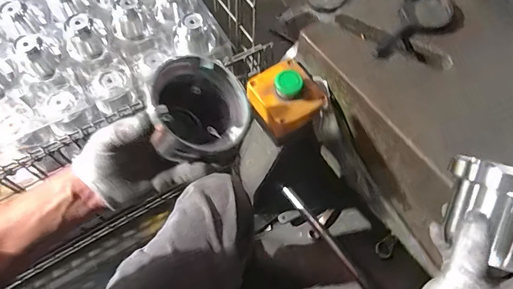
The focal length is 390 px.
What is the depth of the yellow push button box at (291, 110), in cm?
49.5
